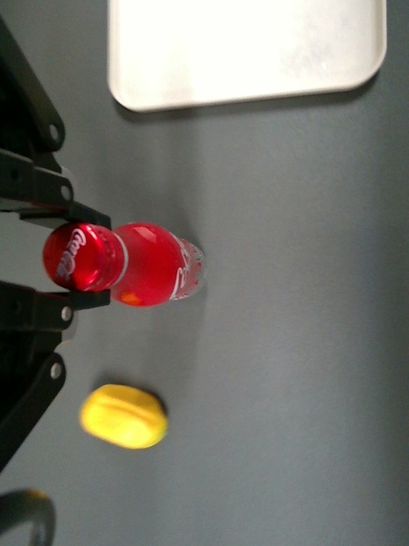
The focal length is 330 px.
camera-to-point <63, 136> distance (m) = 0.108
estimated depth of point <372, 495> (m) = 0.291
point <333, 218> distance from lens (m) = 0.301
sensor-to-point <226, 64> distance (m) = 0.322
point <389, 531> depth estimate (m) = 0.288
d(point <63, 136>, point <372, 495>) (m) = 0.361
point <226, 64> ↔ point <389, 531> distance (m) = 0.458
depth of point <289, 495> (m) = 0.303
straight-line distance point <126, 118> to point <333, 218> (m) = 0.233
